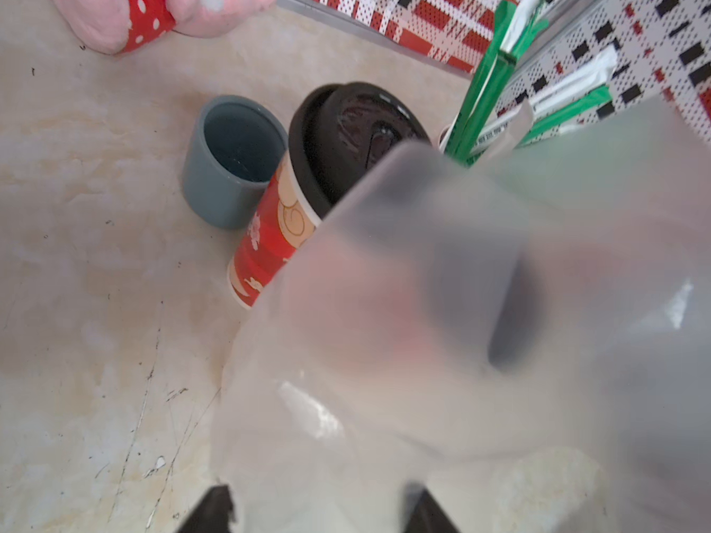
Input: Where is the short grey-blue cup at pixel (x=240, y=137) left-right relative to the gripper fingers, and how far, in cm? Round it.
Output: 6 cm to the left, more or less.
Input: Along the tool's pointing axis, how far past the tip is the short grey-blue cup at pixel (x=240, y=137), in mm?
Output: About 266 mm, forward only.
